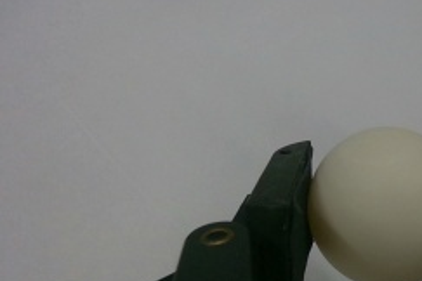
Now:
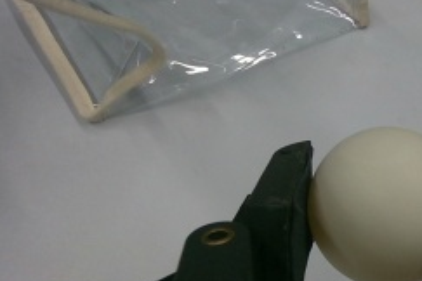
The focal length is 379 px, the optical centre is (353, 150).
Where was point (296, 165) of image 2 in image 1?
on the gripper
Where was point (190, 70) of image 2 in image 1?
out of view
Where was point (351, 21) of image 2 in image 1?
out of view
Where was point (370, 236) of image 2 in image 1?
moved
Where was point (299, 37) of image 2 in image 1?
out of view
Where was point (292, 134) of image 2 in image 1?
out of view
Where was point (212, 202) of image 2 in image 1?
out of view
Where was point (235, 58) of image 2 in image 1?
out of view
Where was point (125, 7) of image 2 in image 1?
out of view
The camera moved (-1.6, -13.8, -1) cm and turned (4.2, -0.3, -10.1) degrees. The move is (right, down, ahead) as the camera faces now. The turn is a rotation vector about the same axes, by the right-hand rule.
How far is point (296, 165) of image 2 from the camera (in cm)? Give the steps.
Same point in image 1: it moves with the camera, so can't triangulate
Depth by eye ≈ 8.9 cm
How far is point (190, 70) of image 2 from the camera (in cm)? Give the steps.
Same point in image 1: out of view, so can't triangulate
Depth by eye ≈ 29.5 cm
